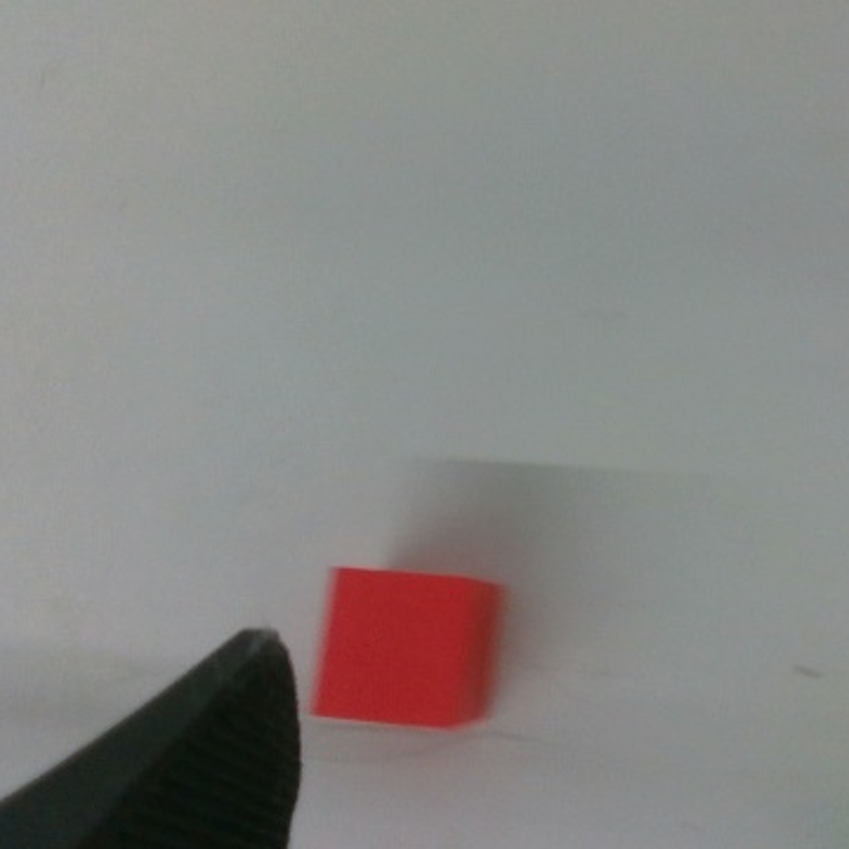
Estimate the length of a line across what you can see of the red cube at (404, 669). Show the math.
True size: about 4.8 cm
Edge pixels: (399, 722), (414, 574)
Apparent size = sqrt((414 - 399)^2 + (722 - 574)^2) = 149 px
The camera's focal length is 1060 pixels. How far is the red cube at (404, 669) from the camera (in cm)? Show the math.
Depth = focal length * true size / apparent size = 1060 * 4.8 / 149 = 34.1 cm
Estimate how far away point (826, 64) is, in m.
0.440
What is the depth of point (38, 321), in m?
0.469
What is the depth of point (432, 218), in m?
0.452
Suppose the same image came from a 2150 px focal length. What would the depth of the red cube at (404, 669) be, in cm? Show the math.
Depth = focal length * true size / apparent size = 2150 * 4.8 / 149 = 69.3 cm
